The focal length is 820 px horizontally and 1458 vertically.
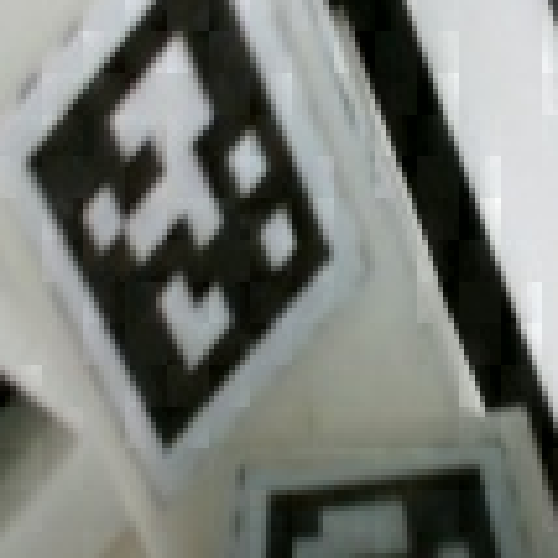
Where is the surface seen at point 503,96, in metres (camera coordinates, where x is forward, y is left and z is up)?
(0.143, -0.039, 0.018)

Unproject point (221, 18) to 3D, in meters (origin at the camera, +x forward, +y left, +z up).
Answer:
(0.078, 0.005, 0.014)

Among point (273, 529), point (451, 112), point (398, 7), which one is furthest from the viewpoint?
point (398, 7)

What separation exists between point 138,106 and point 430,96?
0.338 ft

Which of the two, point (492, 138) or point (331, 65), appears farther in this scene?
point (492, 138)

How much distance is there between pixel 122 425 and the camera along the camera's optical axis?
0.085 meters

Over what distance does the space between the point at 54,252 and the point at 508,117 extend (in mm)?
89

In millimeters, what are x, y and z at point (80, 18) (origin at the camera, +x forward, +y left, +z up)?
(79, 18, 13)

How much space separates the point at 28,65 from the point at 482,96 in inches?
3.43

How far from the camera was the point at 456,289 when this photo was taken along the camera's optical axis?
17.9 cm

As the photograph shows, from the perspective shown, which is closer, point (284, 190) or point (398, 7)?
point (284, 190)

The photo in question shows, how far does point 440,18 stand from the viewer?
0.141 meters

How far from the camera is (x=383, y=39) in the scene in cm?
17.0

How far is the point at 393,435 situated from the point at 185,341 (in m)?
0.022

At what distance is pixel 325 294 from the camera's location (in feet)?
0.271

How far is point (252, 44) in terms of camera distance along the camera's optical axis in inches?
3.09

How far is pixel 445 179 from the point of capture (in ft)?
0.573

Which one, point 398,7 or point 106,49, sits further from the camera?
point 398,7

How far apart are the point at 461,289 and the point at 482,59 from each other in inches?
1.72

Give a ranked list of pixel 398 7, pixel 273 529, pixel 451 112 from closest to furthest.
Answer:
1. pixel 273 529
2. pixel 451 112
3. pixel 398 7

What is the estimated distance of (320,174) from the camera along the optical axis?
0.081 metres

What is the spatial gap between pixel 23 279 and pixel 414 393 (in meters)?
0.039

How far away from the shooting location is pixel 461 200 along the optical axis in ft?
0.575
